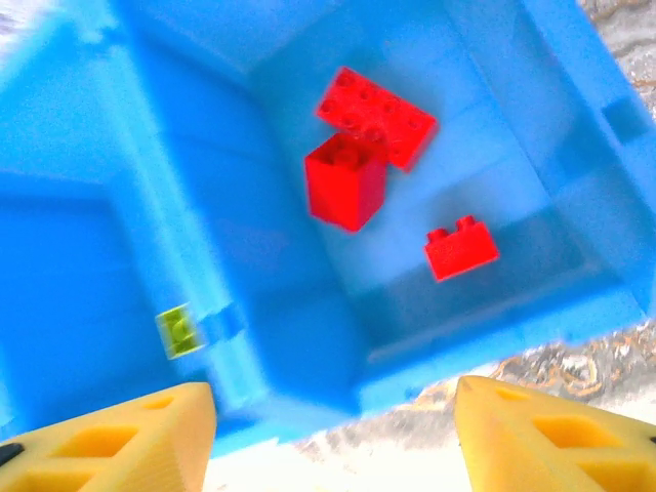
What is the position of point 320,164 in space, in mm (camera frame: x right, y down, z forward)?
(-5, -42, 205)

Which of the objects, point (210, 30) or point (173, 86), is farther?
point (210, 30)

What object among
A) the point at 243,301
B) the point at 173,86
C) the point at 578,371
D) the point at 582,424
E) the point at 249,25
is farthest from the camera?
the point at 249,25

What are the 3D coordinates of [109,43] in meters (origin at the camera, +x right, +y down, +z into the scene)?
(-0.097, -0.089, 0.174)

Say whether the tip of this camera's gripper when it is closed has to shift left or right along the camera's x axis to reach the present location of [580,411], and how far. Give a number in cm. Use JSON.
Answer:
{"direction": "right", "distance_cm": 4.4}

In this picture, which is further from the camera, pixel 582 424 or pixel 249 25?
pixel 249 25

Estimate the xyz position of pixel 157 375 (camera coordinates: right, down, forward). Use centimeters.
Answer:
(-12.5, 9.3, 28.8)

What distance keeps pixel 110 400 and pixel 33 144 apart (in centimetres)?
16.7

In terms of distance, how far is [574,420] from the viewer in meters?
0.070

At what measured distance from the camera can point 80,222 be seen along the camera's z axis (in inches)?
11.45

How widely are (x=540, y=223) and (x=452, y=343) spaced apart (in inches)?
3.22

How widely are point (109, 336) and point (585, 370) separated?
29.0 cm

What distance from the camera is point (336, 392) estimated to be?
18.6 cm

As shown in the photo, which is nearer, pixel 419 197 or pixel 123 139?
pixel 123 139

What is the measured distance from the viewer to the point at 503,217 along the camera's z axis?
216mm

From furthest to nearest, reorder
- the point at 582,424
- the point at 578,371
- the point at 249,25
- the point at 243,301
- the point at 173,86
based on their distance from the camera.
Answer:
the point at 249,25 → the point at 578,371 → the point at 173,86 → the point at 243,301 → the point at 582,424

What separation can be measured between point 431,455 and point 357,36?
10.16 inches

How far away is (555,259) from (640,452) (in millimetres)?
167

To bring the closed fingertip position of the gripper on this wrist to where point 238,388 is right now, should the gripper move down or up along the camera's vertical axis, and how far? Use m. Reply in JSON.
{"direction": "down", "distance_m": 0.019}

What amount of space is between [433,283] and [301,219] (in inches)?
3.38

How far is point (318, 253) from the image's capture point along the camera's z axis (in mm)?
241

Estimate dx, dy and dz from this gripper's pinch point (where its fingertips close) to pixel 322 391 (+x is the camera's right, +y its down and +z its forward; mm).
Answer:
(-4, 28, 82)

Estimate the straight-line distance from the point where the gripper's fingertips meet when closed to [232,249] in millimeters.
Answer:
91

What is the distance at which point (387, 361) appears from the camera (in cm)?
21.5

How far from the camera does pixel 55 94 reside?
0.717 feet

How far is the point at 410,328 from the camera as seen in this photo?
0.237m

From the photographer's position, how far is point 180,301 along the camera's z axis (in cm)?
29.9
